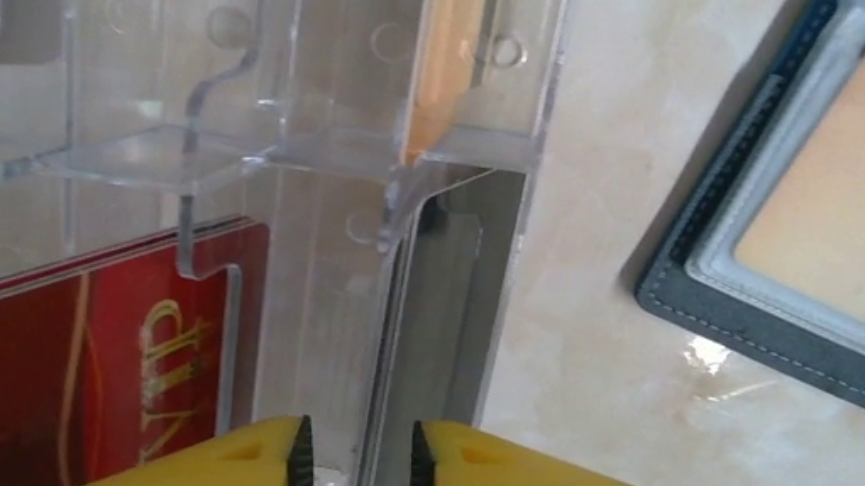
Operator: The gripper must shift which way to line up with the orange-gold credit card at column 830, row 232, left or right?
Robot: right
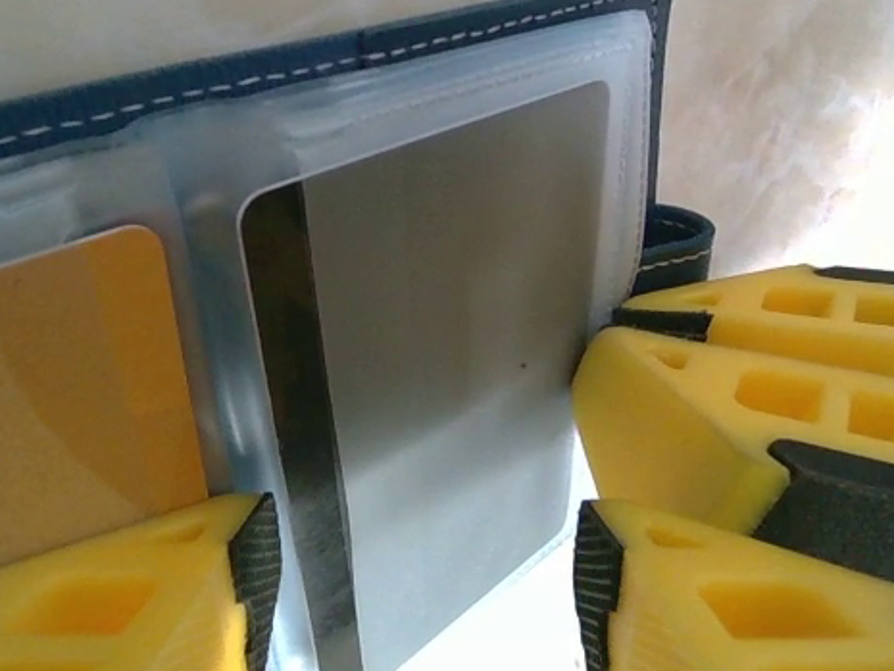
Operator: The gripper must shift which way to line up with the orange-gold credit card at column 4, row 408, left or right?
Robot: left
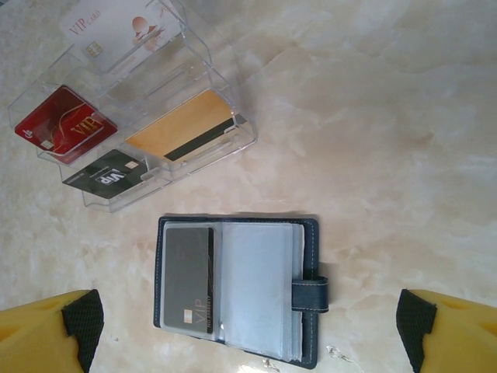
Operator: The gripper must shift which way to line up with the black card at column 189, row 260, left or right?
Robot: left
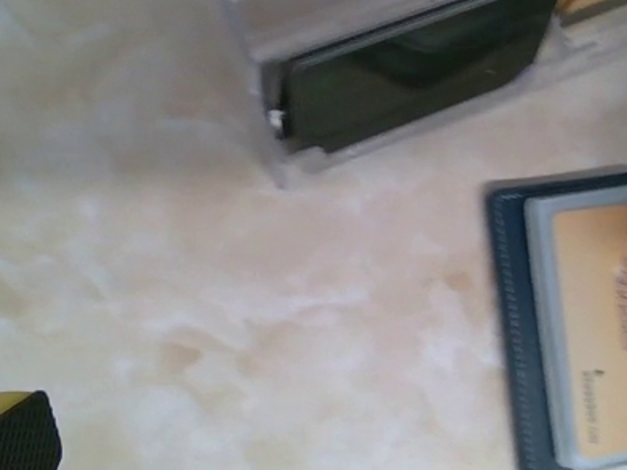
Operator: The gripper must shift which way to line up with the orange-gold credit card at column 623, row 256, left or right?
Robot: right
